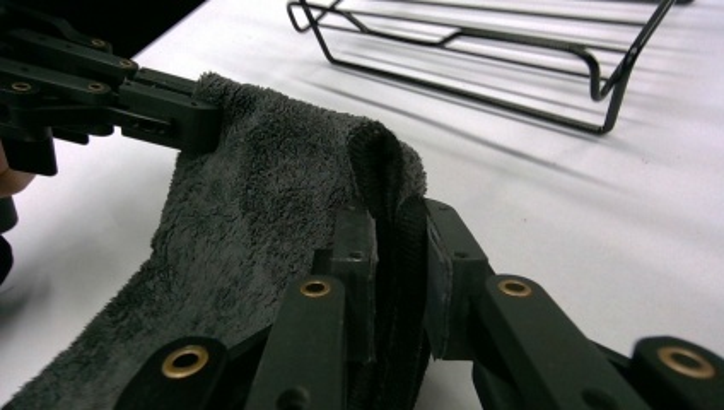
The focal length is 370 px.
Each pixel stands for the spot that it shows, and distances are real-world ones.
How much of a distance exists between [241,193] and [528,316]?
0.12 meters

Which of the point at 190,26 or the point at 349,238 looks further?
the point at 190,26

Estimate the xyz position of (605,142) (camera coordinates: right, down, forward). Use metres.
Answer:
(0.114, -0.029, 0.172)

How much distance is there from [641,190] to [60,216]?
0.38m

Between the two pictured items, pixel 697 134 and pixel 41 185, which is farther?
pixel 41 185

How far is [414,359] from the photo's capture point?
90 millimetres

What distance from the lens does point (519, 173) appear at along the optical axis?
17.8 centimetres

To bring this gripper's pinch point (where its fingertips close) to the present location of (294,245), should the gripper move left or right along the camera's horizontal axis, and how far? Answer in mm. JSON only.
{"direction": "left", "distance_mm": 32}

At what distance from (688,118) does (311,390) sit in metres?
0.20

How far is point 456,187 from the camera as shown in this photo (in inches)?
7.27

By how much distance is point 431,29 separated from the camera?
0.887ft

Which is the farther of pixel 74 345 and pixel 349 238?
pixel 74 345

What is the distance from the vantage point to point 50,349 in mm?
211

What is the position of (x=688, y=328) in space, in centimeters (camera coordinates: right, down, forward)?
(10.9, 4.1, 12.2)

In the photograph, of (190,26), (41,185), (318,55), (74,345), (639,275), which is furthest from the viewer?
(190,26)

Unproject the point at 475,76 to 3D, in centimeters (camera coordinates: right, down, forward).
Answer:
(7.0, -7.9, 22.6)

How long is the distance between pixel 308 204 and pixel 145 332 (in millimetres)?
113

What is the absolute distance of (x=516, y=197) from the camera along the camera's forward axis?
0.560ft

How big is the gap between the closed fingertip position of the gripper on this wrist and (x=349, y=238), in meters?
0.03

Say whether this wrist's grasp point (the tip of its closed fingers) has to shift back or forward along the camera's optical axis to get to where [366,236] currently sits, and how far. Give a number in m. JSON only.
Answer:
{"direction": "back", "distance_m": 0.028}

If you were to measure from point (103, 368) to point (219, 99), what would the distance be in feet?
0.44

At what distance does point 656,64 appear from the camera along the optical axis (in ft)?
0.62

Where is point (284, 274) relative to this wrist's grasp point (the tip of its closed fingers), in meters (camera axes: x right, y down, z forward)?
(-0.036, 0.018, 0.017)

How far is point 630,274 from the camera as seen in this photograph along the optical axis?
0.14 meters

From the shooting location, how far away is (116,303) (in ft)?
0.60

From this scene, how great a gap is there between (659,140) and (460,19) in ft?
0.52

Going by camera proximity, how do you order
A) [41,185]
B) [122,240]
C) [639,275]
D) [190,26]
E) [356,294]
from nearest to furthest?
[356,294], [639,275], [122,240], [41,185], [190,26]
